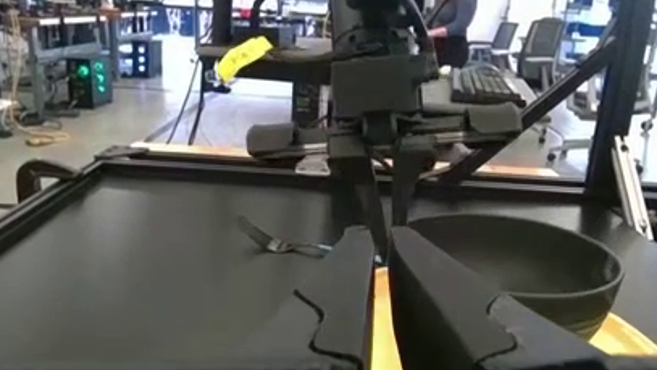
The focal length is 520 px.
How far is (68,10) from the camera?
409.5 centimetres

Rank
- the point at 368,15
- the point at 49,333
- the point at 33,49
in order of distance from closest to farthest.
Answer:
the point at 368,15 < the point at 49,333 < the point at 33,49

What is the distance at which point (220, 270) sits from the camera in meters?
0.509

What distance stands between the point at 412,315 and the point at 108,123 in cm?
408.9

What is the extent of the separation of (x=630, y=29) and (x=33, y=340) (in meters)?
0.749

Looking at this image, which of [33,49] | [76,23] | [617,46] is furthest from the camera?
[76,23]

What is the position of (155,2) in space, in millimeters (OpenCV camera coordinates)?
(-1579, -1668, 4708)

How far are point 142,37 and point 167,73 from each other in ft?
1.581

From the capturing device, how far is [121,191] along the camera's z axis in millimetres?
691

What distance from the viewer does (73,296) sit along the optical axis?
457 mm

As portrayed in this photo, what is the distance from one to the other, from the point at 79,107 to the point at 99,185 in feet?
13.083

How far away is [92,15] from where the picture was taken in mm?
4285

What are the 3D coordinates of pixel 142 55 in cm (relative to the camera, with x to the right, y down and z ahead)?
(-180.2, -125.6, 502.7)

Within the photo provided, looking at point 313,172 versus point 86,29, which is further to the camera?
point 86,29

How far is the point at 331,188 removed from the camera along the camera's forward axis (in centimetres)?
73.7

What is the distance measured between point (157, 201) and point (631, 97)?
64.8cm

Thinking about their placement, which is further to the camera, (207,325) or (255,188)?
(255,188)

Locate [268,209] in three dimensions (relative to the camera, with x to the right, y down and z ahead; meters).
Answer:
(-0.075, 0.030, 0.658)

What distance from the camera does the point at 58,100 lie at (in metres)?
4.235

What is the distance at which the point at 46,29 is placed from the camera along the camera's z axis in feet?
13.611

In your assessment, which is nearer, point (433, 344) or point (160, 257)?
point (433, 344)

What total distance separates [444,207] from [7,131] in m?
3.857

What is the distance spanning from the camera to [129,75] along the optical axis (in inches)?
205.49
